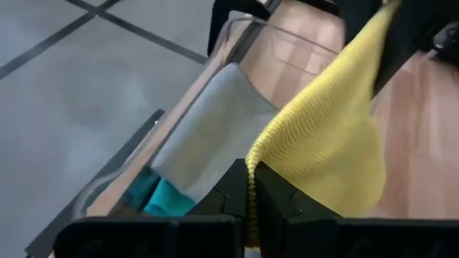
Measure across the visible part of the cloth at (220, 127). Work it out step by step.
Actual size ≈ 13.6 cm
Opposite edges: (175, 187), (252, 85)
Size in pixels = √((252 − 175)² + (187 − 85)²) = 128 px
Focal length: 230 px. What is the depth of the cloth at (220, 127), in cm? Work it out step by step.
Depth = focal length × actual size / size in pixels = 230 × 13.6 / 128 = 24.4 cm
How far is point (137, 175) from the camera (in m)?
0.240
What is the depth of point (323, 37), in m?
0.421
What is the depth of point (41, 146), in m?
1.077
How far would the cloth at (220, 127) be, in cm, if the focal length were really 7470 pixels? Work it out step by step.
Depth = focal length × actual size / size in pixels = 7470 × 13.6 / 128 = 793.7 cm
